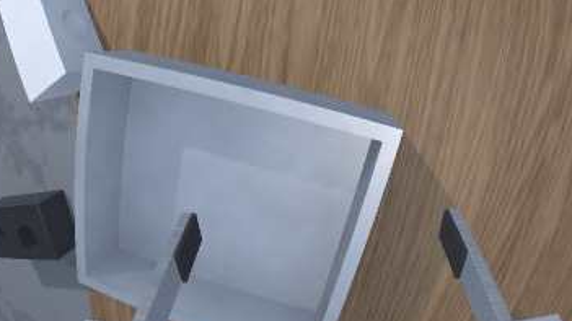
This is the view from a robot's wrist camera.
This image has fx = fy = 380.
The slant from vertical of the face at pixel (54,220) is 0 degrees.
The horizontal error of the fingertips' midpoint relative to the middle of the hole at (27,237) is 213mm.
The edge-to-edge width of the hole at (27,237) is 21mm.
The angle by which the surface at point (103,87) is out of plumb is 0 degrees.
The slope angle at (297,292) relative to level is 0 degrees.
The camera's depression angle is 72 degrees.
